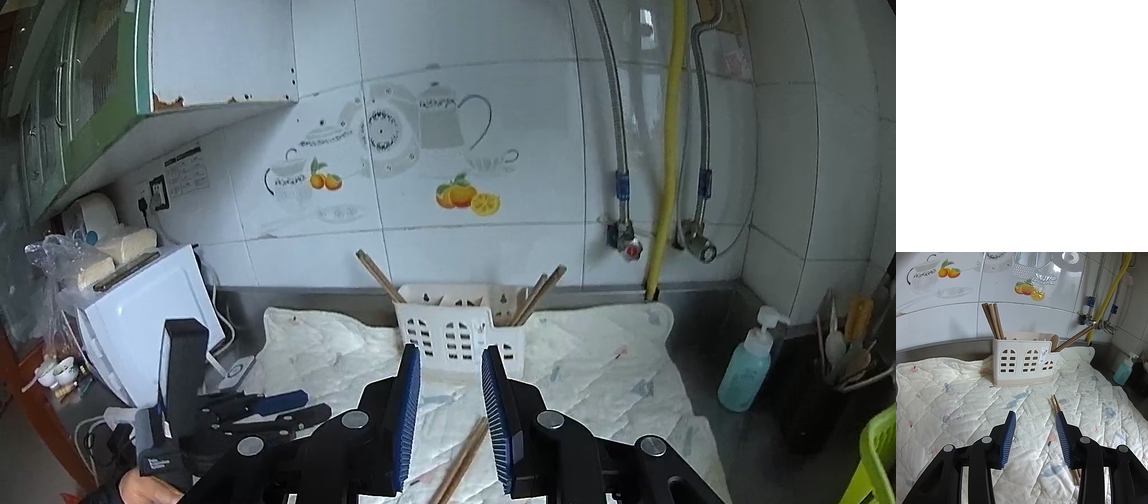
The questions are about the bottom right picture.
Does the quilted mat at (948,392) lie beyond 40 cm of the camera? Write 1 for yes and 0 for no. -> 0
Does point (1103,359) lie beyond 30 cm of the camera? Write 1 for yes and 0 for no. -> 1
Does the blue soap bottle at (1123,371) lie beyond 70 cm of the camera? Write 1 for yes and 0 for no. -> 0
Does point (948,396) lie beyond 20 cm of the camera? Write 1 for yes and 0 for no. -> 1
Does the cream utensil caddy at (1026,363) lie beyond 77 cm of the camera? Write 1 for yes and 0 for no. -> 0
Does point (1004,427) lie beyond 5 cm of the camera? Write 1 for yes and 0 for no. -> 1
